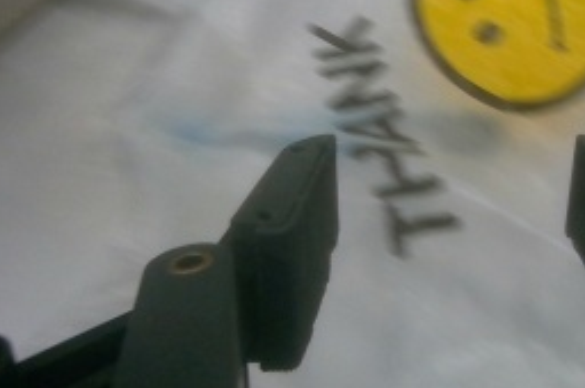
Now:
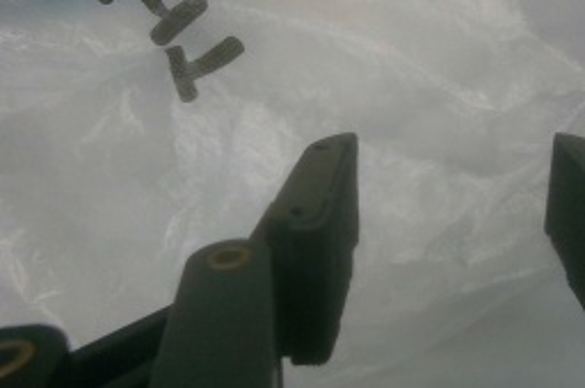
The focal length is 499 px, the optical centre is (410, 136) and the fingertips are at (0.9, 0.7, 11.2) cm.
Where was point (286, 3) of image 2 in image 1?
[494, 191]
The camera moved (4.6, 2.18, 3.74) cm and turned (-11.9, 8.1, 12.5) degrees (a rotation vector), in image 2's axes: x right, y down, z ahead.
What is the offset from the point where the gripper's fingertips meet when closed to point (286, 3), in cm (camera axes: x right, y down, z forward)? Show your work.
Same point in image 1: (494, 191)
Lens distortion: small
Without the rotation = (494, 191) rotated by (11.9, -8.1, -12.5) degrees = (422, 76)
Shift in x = 422 - 286 = 136 px
Pixels from centre = 422 - 410 = 12 px
Depth = (focal length * move right - pixels from centre * move ahead) / shift = (499 * 4.6 - 12 * 3.74) / 136 = (2295.4 - 44.88) / 136 = 2250.52 / 136 = 16.5 cm
Right of the camera = (x - centre x) * depth / focal length = (286 - 410) * 16.5 / 499 = -4.1 cm
Down from the camera = (y - centre y) * depth / focal length = (3 - 136) * 16.5 / 499 = -4.4 cm
From the fingertips = (right, down, depth) - fingertips = (-4.1, -4.4, 16.5) - (0.9, 0.7, 11.2) = (-5.0, -5.1, 5.3) cm
Would closing now pinch that exact spot? no
